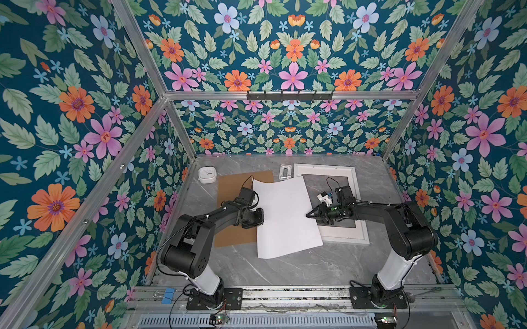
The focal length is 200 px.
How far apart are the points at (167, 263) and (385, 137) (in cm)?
119.1
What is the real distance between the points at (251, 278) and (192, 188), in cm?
56.3
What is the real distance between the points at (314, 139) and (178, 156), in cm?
77.6
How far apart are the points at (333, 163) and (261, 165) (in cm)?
42.8
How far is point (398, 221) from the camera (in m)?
0.517
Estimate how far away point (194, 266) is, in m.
0.452
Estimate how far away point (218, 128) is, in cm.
110.8
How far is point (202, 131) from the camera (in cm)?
112.0
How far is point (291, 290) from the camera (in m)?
0.783
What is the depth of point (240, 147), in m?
1.215
